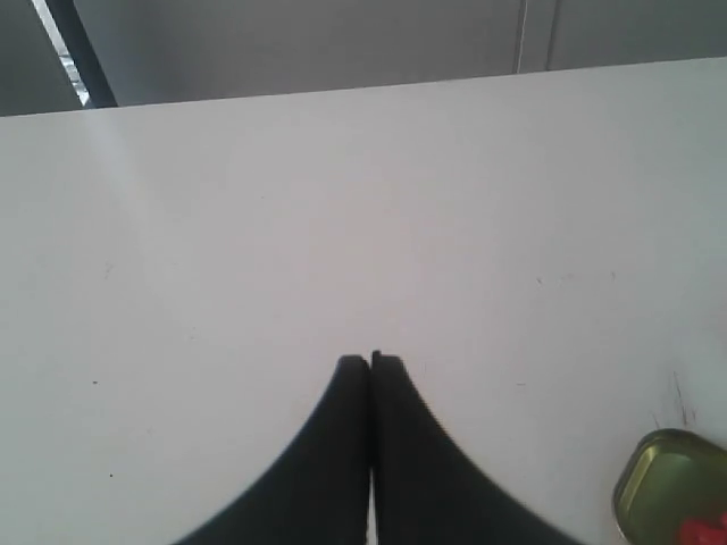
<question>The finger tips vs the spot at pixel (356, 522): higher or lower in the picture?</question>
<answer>Higher.</answer>
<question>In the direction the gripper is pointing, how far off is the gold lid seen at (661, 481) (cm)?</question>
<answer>14.8 cm.</answer>
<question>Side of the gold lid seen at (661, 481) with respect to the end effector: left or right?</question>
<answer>Right.</answer>
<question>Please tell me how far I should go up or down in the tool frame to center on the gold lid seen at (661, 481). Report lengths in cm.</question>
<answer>Down: 16.1 cm.</answer>
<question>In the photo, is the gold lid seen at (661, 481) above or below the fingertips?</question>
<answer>Below.</answer>
